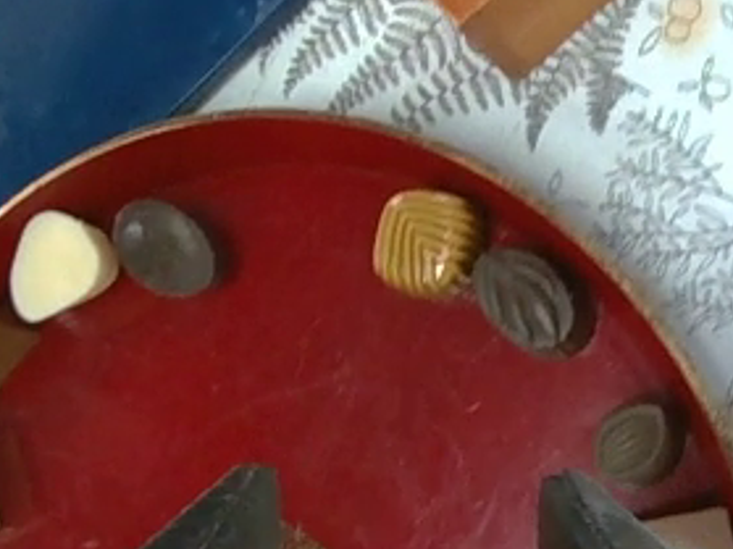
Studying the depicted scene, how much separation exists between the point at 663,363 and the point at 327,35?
0.145 meters

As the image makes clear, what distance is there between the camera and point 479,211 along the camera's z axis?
0.305m

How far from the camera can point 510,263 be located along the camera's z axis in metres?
0.295

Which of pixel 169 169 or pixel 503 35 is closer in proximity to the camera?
pixel 503 35

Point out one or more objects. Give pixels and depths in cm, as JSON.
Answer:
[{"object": "plate", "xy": [392, 421], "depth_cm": 31.8}]

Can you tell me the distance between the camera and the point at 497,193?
29.4 cm

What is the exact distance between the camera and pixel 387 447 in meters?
0.318

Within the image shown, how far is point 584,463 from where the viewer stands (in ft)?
0.965

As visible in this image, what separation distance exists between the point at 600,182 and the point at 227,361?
12.2cm

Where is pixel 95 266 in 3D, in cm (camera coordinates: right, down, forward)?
(-8.2, -0.2, 35.0)

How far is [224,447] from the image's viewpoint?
340 millimetres

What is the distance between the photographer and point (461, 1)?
0.914 feet

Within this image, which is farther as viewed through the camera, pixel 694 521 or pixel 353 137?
pixel 353 137

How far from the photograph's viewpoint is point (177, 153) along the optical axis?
34.4 cm

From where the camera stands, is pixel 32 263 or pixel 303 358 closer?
pixel 303 358

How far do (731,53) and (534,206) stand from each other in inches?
2.71

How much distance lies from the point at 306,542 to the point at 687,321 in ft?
0.407

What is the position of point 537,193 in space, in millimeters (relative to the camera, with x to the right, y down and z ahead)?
(47, -22, 314)
